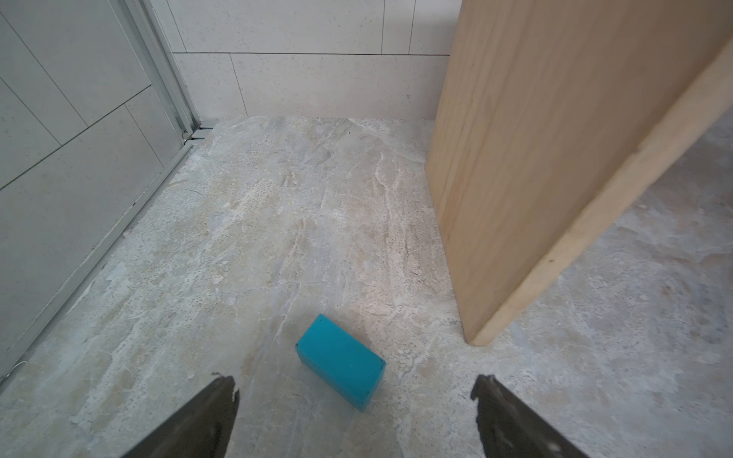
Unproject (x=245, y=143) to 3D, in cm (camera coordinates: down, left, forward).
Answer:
(-11.9, 14.5, 33.5)

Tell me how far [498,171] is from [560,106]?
4.4cm

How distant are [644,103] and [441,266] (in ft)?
0.511

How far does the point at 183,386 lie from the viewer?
0.161 meters

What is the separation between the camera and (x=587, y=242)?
0.316 feet

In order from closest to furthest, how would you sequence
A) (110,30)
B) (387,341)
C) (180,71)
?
(387,341)
(110,30)
(180,71)

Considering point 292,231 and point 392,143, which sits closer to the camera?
point 292,231

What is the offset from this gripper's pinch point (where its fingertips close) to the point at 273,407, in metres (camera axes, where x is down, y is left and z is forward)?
(0.042, 0.050, 0.058)

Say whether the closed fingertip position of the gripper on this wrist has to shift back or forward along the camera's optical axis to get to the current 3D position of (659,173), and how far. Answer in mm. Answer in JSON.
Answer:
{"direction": "back", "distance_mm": 21}

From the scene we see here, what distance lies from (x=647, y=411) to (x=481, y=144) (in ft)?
0.583

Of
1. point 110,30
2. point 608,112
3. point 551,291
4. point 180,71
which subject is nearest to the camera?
point 608,112

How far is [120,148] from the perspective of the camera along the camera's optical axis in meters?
0.298

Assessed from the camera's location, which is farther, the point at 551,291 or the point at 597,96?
the point at 551,291

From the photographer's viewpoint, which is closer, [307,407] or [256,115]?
[307,407]

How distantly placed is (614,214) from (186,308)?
24.6cm

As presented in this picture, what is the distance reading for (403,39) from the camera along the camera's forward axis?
32.7cm

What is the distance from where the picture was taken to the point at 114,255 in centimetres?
22.5

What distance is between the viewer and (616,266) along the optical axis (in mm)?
212

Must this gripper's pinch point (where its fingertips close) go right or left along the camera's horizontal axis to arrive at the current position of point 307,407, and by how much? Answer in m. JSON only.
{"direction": "left", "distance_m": 0.029}

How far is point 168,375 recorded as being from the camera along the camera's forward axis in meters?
0.164

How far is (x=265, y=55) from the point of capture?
34.5 cm

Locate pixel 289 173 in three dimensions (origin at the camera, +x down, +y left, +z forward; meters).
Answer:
(-0.072, 0.077, 0.293)

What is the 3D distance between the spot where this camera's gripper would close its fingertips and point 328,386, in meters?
0.075

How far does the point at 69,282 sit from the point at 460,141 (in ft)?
1.162

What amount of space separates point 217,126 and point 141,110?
0.084m

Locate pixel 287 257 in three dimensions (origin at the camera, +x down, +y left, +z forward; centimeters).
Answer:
(1.4, 5.9, 22.0)

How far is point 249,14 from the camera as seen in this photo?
315mm
